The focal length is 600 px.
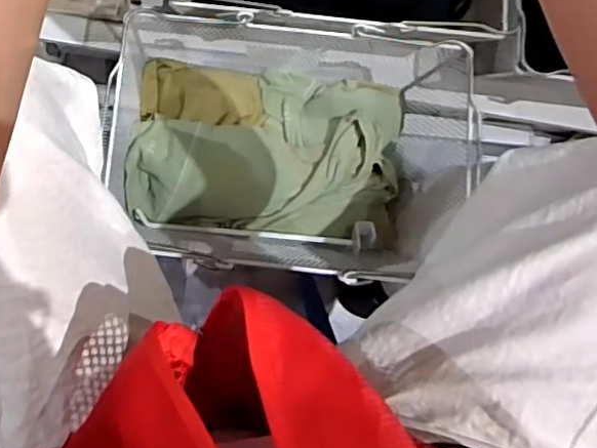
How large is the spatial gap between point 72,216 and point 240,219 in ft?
0.991

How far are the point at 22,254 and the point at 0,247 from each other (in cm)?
1.5

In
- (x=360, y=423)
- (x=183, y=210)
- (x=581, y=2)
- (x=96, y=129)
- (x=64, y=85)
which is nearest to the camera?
(x=581, y=2)

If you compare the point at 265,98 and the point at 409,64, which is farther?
the point at 409,64

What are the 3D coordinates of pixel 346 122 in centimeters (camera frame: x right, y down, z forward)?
(4.7, -11.1, 66.8)

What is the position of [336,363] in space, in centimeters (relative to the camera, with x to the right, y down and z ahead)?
(1.3, 6.2, 30.7)

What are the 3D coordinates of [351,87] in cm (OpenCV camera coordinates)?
(5.6, -15.6, 70.0)

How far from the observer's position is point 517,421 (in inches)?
18.36

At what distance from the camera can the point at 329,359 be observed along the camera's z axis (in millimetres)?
309

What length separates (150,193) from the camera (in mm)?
648

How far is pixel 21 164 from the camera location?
35.1cm

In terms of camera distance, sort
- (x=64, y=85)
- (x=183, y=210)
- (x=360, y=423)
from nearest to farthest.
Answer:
(x=360, y=423) < (x=64, y=85) < (x=183, y=210)

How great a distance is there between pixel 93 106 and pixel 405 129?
393mm

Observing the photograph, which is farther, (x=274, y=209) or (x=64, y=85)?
(x=274, y=209)

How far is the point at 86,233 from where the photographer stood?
40.7 centimetres

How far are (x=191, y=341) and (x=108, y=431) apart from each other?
0.063 m

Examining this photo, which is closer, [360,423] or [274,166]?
[360,423]

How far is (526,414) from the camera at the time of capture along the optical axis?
18.26 inches

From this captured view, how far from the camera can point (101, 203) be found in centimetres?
42.3

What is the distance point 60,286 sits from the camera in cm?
38.7

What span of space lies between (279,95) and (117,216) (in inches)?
11.60

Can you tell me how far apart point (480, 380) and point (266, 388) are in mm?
225

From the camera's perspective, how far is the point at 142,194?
0.646m
